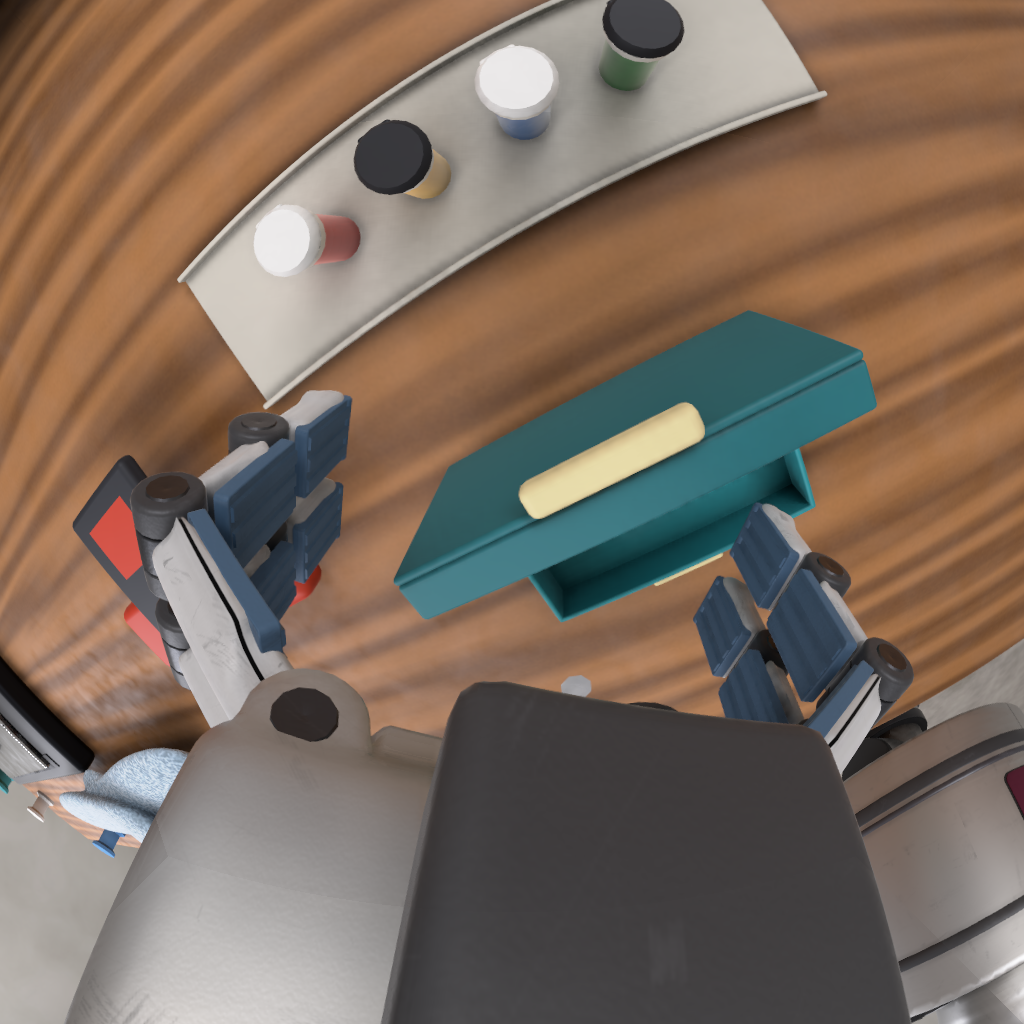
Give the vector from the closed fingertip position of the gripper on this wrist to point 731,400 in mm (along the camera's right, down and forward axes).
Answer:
(49, -31, -25)

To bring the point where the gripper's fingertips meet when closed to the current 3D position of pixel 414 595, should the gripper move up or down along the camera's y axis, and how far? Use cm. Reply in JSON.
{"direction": "down", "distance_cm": 2.4}

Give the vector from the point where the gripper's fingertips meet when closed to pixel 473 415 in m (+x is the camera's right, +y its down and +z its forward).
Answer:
(-0.028, -0.049, 0.098)

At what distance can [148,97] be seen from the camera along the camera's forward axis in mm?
161

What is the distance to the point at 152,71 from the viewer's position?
153 millimetres

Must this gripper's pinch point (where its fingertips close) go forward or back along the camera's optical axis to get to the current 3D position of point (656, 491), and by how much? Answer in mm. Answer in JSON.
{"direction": "back", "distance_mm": 20}

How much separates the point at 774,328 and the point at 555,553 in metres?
0.108

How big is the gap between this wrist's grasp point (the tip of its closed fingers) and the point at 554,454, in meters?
0.026

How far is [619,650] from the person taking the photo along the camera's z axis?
317mm

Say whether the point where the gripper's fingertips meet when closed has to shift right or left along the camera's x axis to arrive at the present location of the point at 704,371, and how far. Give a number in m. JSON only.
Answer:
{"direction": "right", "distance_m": 0.053}

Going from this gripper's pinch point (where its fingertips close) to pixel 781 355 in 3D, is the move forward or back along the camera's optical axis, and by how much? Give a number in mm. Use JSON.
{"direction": "back", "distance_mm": 20}

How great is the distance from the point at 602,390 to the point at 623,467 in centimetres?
8.4

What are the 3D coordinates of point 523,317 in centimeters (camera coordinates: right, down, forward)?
(0.5, -8.9, 22.2)

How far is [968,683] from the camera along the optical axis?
1412 millimetres

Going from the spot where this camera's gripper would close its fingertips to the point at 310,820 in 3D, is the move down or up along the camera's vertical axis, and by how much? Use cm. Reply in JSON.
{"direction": "down", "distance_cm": 2.6}

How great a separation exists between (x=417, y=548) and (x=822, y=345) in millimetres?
138

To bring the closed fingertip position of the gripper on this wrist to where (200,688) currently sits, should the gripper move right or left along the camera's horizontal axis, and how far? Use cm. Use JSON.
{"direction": "left", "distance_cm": 6.9}

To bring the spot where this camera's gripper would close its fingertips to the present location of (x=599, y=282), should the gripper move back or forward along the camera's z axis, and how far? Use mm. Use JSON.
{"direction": "forward", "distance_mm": 62}

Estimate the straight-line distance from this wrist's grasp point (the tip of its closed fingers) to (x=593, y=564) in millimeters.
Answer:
140

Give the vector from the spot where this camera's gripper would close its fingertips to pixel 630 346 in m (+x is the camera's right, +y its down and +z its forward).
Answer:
(0.046, -0.079, 0.075)
